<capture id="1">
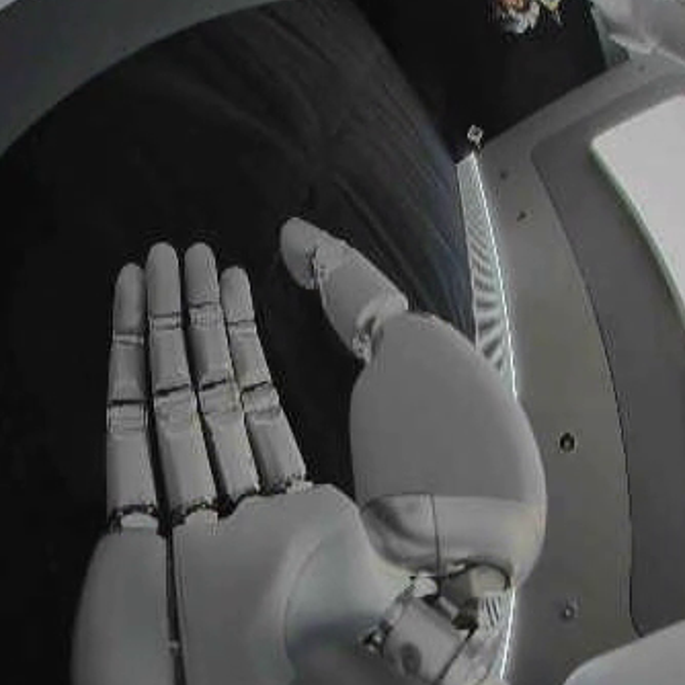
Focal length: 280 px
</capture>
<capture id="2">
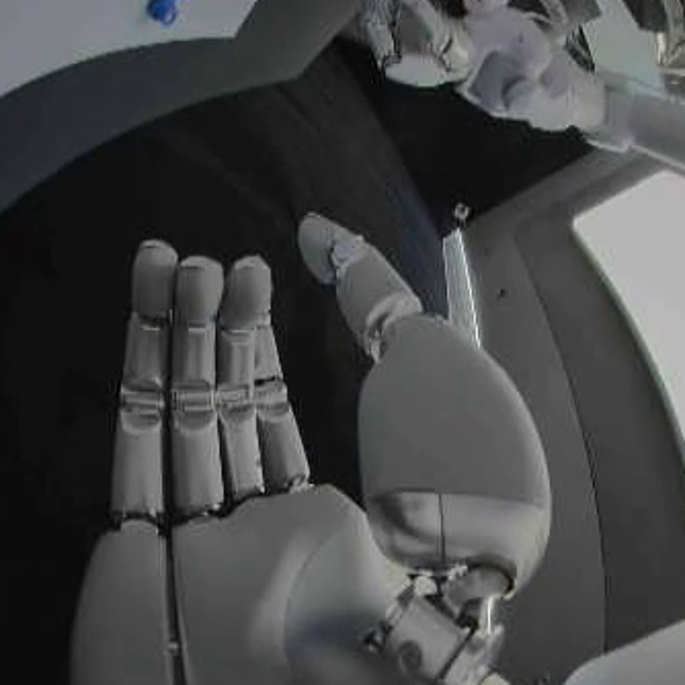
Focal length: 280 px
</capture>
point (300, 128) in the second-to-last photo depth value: 898 mm
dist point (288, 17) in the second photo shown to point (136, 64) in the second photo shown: 269 mm
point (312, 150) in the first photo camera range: 935 mm
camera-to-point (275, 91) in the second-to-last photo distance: 824 mm
